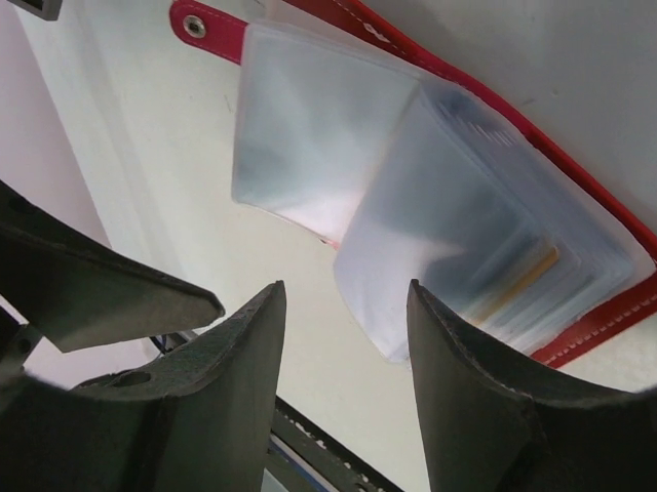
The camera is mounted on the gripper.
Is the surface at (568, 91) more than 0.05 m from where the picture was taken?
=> Yes.
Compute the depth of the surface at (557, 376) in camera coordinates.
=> 0.073 m.
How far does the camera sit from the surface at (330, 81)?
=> 0.143 m.
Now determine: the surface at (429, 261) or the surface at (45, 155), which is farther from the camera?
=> The surface at (45, 155).
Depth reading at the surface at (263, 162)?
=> 0.174 m.
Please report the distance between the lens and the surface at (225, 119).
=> 0.261 m.
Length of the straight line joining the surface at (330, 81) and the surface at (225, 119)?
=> 0.134 m.
